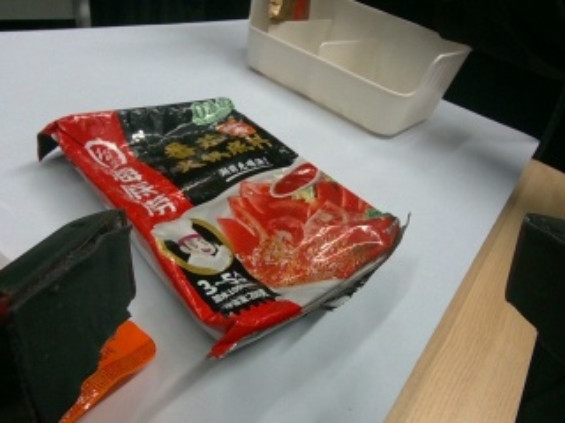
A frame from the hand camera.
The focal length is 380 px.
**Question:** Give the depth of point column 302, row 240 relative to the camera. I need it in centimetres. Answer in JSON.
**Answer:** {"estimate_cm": 20.7}

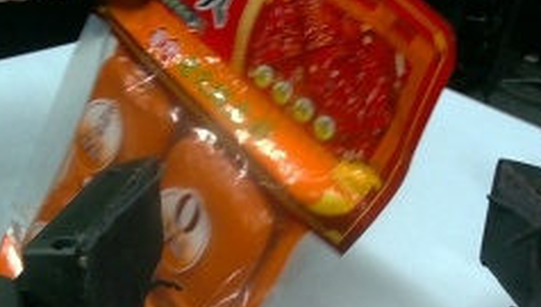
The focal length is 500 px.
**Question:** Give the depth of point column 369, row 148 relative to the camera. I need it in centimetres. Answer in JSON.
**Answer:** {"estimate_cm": 17.6}

